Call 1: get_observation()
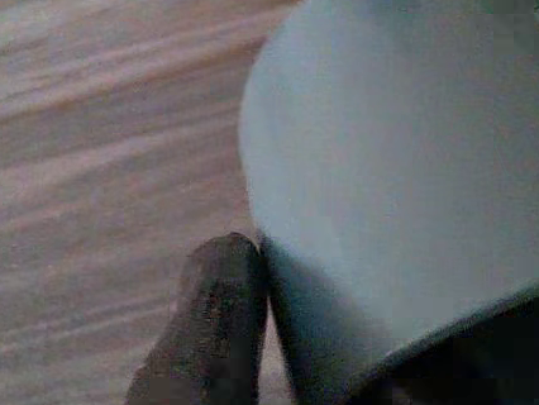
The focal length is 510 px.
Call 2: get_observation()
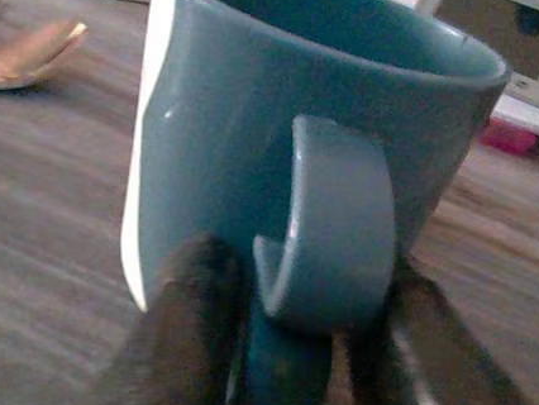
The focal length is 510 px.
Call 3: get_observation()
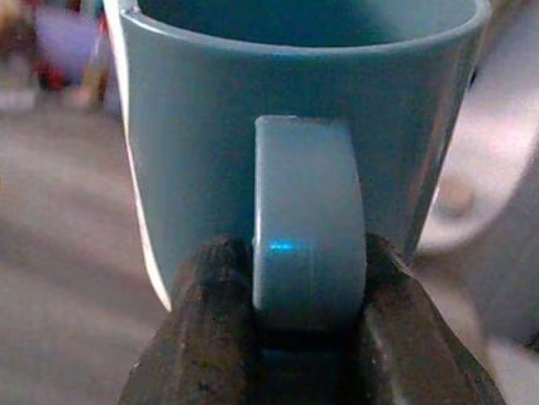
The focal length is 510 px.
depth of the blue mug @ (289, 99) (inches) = 3.4
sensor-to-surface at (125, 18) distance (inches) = 3.7
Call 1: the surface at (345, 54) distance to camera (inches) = 3.7
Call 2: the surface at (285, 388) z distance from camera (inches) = 2.9
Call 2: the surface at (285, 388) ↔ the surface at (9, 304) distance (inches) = 4.0
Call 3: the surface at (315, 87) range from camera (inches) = 3.3
